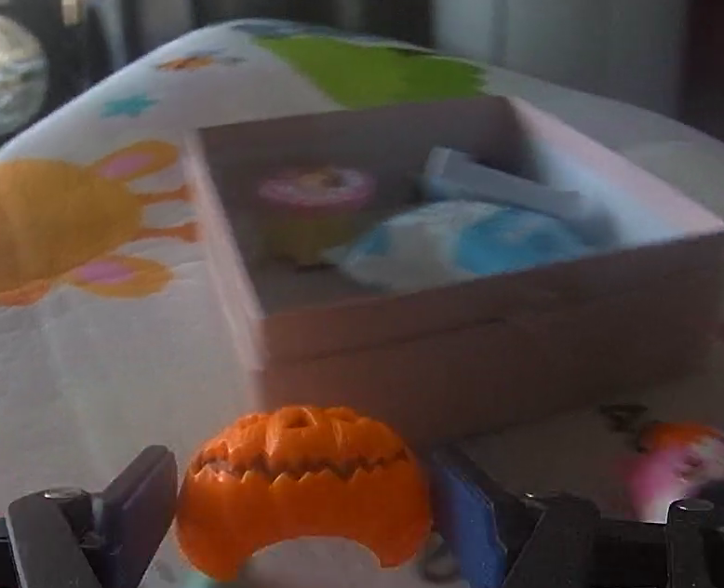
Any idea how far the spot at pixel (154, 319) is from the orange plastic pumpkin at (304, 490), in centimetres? ~22.6 cm
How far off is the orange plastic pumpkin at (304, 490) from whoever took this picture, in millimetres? About 123 mm from the camera.
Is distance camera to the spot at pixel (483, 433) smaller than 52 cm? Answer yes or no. yes
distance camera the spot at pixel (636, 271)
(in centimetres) 24.9 cm.
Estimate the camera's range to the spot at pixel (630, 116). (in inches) The spot at pixel (630, 116) sits about 22.4 in away.
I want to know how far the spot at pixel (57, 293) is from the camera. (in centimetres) Roughly 34.9 cm.
